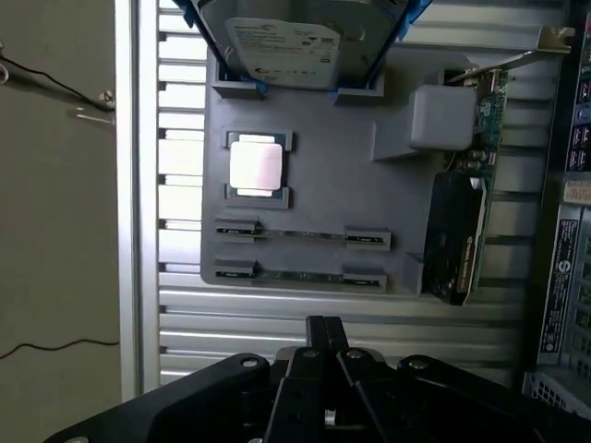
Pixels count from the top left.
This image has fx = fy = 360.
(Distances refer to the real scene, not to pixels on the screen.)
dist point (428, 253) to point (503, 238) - 3.5 in
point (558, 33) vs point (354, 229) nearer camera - Point (558, 33)
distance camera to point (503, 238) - 12.8 in
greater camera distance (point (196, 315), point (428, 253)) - Point (196, 315)
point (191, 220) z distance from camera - 12.8 in
